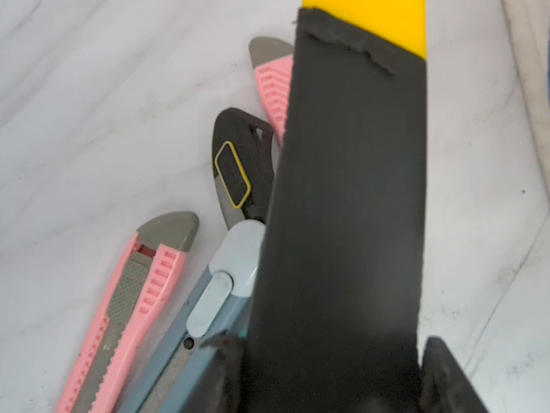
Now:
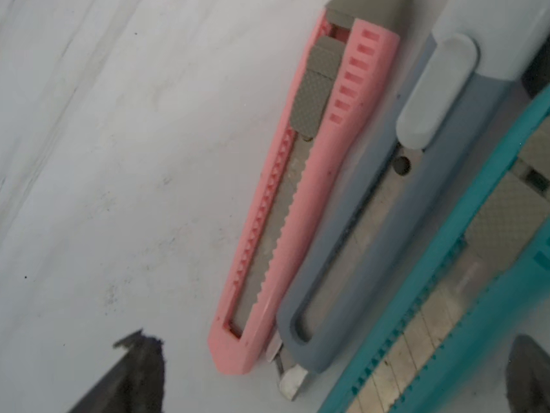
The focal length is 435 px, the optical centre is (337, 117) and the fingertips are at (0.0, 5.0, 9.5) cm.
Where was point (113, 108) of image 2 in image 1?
out of view
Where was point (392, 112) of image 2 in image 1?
[184, 311]
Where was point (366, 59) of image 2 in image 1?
[166, 270]
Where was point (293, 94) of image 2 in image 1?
[111, 292]
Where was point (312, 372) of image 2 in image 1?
out of view
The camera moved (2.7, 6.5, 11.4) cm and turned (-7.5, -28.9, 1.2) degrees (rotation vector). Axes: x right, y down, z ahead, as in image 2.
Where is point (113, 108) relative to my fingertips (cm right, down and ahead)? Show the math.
In image 1: out of view, so can't triangulate
Estimated depth ≈ 25.3 cm
Right of the camera = (x − centre x) × depth / focal length = (113 − 337) × 25.3 / 435 = -13.0 cm
Down from the camera = (y − centre y) × depth / focal length = (108 − 117) × 25.3 / 435 = -0.5 cm
From the fingertips = (right, down, depth) − fingertips = (-13.0, -0.5, 25.3) − (0.0, 5.0, 9.5) = (-13.0, -5.5, 15.8) cm
Would the fingertips close on that exact spot? no
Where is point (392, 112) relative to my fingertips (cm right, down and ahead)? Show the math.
In image 1: (184, 311)
Lens distortion: small, but non-square pixels can throw off triangulation
Estimated depth ≈ 13.3 cm
Right of the camera = (x − centre x) × depth / focal length = (392 − 337) × 13.3 / 435 = 1.7 cm
Down from the camera = (y − centre y) × depth / focal length = (112 − 117) × 13.3 / 435 = -0.2 cm
From the fingertips = (right, down, depth) − fingertips = (1.7, -0.2, 13.3) − (0.0, 5.0, 9.5) = (1.7, -5.2, 3.8) cm
Would the fingertips close on that exact spot? no
